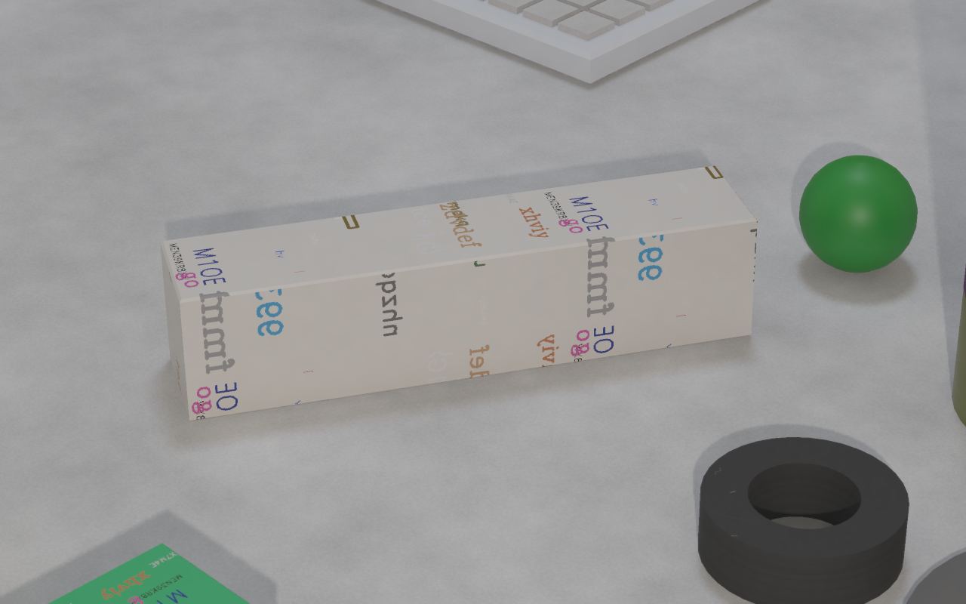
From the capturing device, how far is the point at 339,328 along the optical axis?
2.477 feet

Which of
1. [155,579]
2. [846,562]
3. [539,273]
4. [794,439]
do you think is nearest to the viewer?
[155,579]

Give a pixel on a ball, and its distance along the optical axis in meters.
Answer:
[858, 214], 0.808 meters

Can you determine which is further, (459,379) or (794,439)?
(459,379)

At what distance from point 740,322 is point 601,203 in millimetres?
60

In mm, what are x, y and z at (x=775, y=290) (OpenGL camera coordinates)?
(99, 4, -824)

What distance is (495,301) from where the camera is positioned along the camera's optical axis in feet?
2.511

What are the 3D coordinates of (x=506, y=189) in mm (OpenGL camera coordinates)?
(8, 41, -887)

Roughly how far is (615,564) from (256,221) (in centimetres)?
23.4

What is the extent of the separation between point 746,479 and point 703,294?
10.4 cm

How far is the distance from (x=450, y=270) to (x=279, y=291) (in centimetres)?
5.4

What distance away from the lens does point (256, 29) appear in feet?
3.306

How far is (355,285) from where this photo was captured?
749 mm

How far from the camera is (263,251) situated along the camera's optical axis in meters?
0.761

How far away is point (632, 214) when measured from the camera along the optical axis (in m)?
0.779

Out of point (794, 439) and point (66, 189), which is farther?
point (66, 189)

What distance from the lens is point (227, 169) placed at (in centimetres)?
90.2

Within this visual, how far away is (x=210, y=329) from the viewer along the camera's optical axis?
2.437 feet
